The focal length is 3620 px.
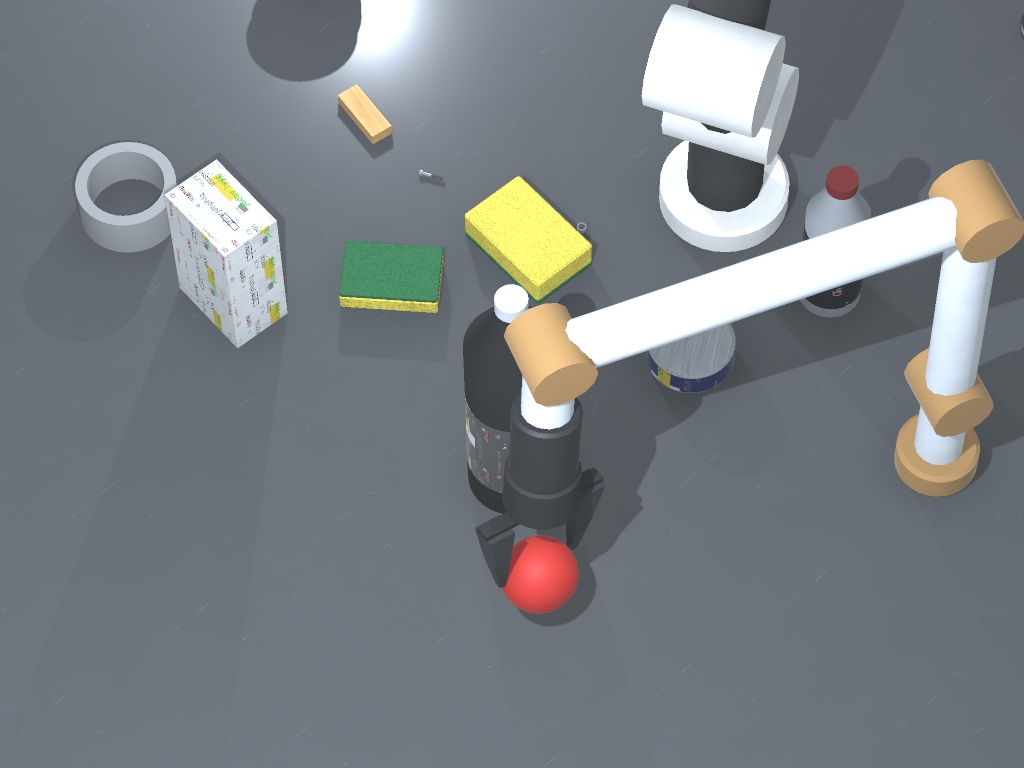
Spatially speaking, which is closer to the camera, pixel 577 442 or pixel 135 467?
pixel 577 442

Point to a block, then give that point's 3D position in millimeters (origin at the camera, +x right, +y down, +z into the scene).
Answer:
[364, 114], at (-148, -270, 3627)

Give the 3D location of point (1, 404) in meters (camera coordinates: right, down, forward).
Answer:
(-0.490, 0.020, 3.472)

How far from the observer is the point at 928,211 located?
3.042 metres

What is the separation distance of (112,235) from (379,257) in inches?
10.35

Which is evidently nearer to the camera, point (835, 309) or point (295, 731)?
point (295, 731)

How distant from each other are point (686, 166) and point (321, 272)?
374 millimetres

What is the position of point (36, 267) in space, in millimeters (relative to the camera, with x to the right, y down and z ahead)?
(-467, -114, 3553)

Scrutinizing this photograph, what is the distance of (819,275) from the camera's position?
3042 millimetres

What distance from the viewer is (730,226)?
352.8 centimetres

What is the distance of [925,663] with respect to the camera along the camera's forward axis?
3320 mm

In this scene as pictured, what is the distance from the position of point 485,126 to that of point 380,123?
0.106m

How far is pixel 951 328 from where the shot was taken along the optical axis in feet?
10.444

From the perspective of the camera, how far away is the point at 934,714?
329.3cm

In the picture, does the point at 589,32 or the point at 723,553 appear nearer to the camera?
the point at 723,553

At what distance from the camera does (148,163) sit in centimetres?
357.3

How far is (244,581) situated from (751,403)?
0.515 meters

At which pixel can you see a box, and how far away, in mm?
(227, 253), 3363 mm

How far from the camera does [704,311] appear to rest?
3.044 m
